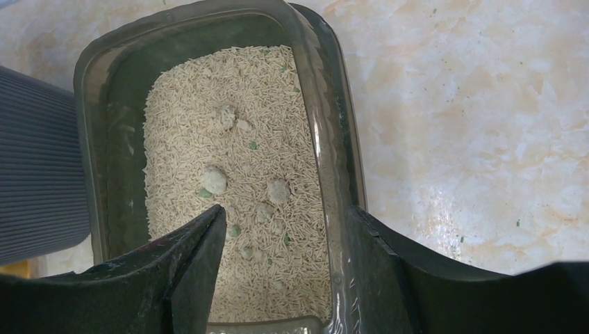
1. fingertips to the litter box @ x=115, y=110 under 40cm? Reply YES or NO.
YES
